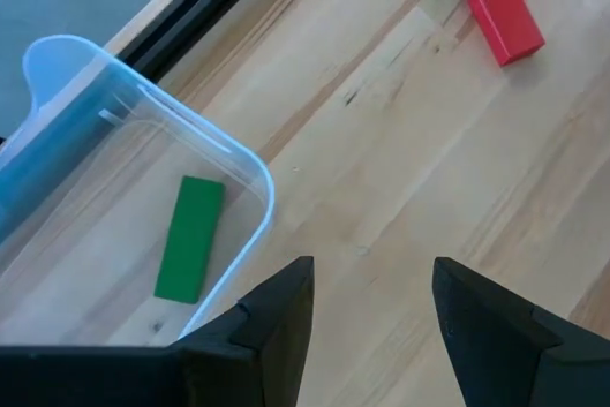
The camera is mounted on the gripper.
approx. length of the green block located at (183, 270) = 76 mm
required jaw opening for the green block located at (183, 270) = 26 mm
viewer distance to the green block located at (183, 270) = 231 mm
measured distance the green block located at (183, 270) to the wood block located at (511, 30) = 273 mm
